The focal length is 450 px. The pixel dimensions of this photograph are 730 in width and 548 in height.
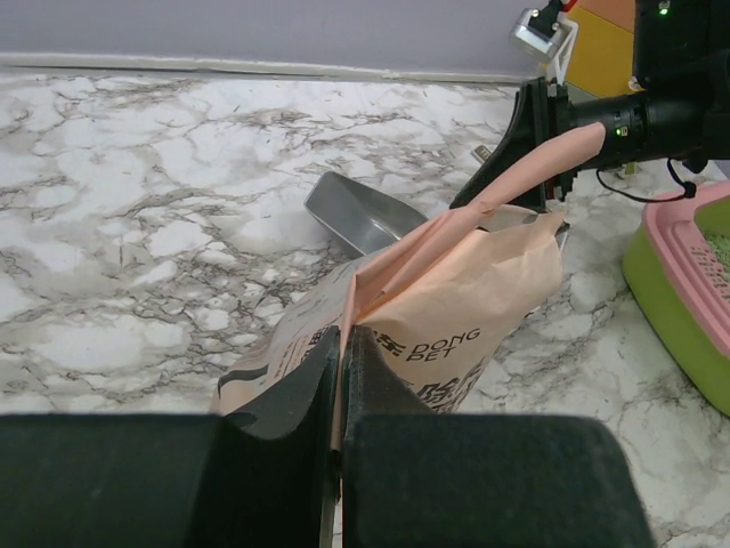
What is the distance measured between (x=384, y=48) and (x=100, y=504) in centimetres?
71.5

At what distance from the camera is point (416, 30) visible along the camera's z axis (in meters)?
0.637

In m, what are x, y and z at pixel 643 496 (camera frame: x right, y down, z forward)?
(0.253, 0.199, 0.407)

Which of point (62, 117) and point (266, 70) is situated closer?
point (62, 117)

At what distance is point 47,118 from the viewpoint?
479 mm

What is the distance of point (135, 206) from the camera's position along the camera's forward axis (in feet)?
1.463

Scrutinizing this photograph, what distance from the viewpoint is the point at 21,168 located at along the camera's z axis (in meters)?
0.439

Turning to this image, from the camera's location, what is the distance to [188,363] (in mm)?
378

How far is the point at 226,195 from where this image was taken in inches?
18.82

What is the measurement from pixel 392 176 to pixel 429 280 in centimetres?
41.3

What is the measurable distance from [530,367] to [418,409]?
0.409 meters

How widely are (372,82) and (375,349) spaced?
23.83 inches

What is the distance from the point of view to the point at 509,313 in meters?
0.183

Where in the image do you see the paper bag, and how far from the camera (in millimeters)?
[456, 331], 174 millimeters

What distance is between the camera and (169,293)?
15.99 inches

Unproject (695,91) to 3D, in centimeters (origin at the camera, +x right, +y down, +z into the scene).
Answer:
(24.0, -13.8, 32.5)

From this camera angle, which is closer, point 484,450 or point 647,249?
point 484,450

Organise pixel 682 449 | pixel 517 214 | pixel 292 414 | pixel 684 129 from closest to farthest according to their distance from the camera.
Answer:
pixel 292 414
pixel 517 214
pixel 684 129
pixel 682 449
